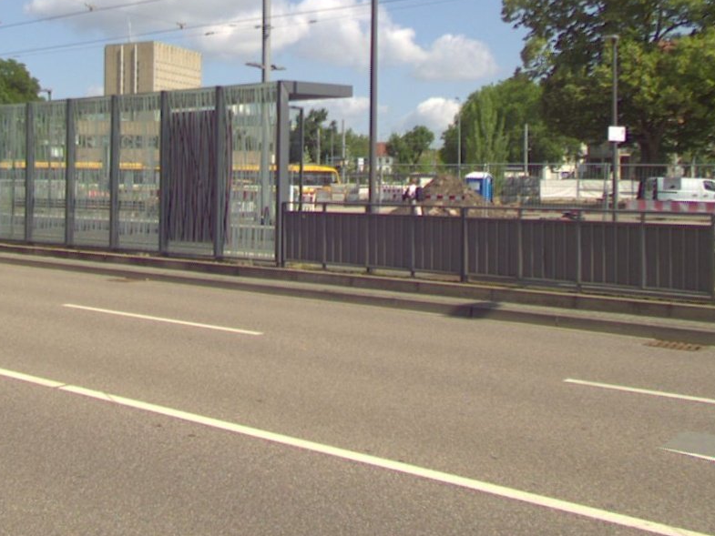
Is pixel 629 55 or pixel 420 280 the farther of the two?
pixel 629 55

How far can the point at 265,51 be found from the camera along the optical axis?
26306 mm

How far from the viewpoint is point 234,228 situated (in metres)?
13.7

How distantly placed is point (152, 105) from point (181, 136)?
2.59ft

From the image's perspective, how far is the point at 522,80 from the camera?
63.2 metres

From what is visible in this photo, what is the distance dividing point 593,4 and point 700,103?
9593mm

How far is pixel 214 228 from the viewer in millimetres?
13920

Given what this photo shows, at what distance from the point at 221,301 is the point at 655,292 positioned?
523cm

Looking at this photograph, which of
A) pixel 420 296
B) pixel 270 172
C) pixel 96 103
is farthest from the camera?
pixel 96 103

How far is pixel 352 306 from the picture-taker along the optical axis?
11977mm

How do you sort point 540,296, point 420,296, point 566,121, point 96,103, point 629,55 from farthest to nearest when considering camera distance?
point 566,121
point 629,55
point 96,103
point 420,296
point 540,296

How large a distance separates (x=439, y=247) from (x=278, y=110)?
10.3 ft

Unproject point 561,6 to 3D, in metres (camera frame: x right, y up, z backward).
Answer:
(14.62, 18.44, -67.16)

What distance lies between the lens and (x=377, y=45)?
12459 mm

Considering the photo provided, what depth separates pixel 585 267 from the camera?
36.1 feet

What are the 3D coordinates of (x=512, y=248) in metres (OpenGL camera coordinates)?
(1.82, 0.25, -11.43)

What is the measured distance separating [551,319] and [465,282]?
1791 mm

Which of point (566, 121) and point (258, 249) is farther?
point (566, 121)

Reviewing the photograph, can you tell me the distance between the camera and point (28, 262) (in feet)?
52.3

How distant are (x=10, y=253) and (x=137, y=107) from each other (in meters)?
4.20

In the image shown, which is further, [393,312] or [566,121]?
[566,121]

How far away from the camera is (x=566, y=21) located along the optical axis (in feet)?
217

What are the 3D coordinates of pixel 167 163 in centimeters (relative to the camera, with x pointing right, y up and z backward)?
(-307, 162, -1439)
